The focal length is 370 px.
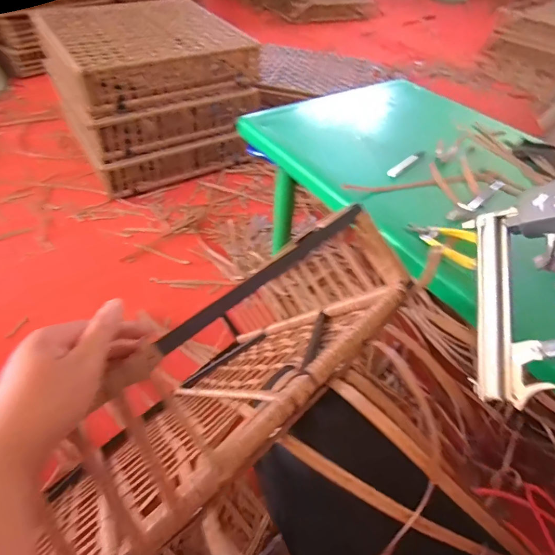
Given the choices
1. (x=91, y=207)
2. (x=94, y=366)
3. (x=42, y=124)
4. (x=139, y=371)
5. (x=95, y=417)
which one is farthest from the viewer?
(x=42, y=124)

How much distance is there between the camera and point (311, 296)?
3.425 feet

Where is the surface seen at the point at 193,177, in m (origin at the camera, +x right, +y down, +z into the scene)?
(-0.359, -0.427, 1.563)

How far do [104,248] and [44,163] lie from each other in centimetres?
64.1

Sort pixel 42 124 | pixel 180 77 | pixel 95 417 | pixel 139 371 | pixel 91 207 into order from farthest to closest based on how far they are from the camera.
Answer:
pixel 42 124 → pixel 91 207 → pixel 180 77 → pixel 95 417 → pixel 139 371

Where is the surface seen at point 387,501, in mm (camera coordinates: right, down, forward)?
(95, 193, 319)

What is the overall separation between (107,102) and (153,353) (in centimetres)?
116.9

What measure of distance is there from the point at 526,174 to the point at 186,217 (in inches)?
42.68

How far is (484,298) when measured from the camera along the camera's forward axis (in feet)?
1.37

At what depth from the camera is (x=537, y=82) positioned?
7.128ft

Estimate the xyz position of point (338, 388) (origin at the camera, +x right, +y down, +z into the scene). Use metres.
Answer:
(0.060, 0.111, 0.368)

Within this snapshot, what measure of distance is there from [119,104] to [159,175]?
0.32 m

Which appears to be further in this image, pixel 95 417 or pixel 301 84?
pixel 301 84

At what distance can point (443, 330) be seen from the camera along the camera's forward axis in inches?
40.42

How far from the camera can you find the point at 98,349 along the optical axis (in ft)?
0.86

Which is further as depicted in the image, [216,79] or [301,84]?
[301,84]

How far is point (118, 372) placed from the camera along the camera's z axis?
29.4cm

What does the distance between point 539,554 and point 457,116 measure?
3.136 ft

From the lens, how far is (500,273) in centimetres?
41.3

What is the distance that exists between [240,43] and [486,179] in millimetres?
1044

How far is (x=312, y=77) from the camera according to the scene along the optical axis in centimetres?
207.4

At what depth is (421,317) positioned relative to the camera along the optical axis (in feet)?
3.49

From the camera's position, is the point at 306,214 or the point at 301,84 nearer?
the point at 306,214
